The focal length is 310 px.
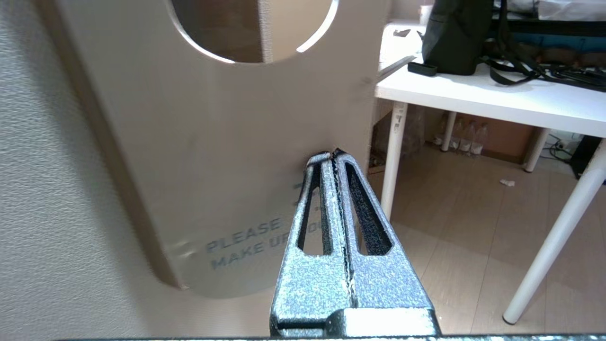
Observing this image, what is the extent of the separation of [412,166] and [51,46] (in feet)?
5.861

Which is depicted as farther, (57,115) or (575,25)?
(575,25)

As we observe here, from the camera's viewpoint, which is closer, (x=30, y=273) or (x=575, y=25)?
(x=30, y=273)

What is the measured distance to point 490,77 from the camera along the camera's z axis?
826 millimetres

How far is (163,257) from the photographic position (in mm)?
141

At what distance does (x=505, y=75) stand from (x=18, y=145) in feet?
3.298

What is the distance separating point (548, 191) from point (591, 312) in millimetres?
699

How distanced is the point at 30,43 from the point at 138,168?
4.8 cm

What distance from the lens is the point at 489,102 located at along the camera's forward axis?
2.287 ft

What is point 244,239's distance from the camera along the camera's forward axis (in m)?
0.141

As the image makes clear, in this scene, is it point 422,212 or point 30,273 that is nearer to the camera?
point 30,273

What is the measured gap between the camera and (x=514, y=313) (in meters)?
0.974

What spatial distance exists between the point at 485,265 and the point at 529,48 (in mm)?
787

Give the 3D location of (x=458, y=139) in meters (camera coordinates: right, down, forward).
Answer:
(0.908, -0.220, 1.800)

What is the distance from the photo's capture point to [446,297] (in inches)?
42.84

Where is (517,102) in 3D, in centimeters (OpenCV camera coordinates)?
(48.0, -16.8, 68.6)

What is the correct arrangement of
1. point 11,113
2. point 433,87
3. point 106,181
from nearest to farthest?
point 11,113 < point 106,181 < point 433,87

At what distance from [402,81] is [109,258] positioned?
0.833 metres

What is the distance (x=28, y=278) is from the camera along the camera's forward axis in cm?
11.4

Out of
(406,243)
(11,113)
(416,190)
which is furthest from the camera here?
(416,190)

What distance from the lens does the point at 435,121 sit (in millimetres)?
1784

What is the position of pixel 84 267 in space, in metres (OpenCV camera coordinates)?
(-0.094, 0.039, 0.129)

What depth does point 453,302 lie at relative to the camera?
107.1cm
